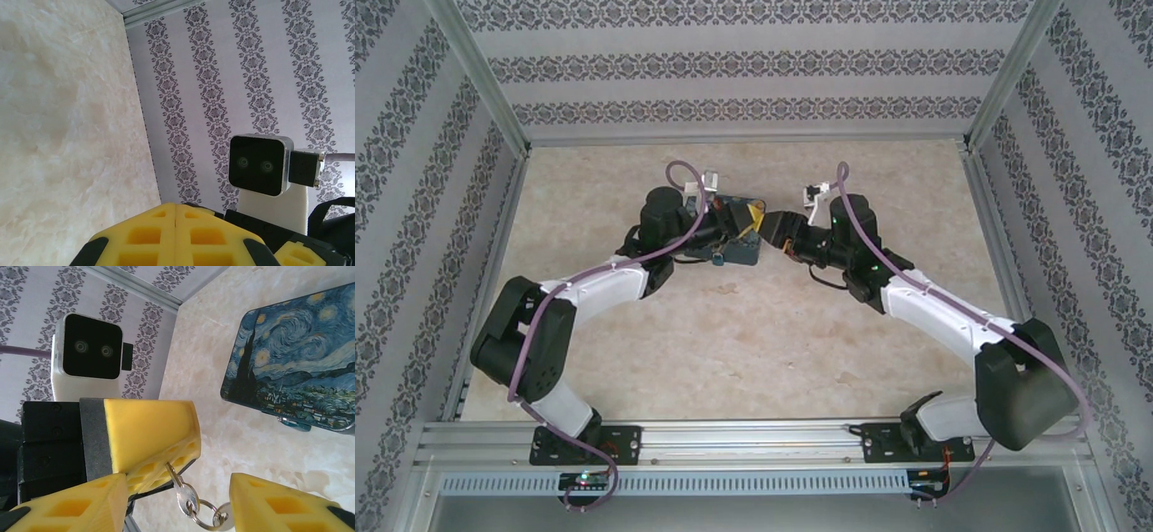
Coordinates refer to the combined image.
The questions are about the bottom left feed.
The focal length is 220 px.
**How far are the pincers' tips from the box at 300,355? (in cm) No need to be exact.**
19

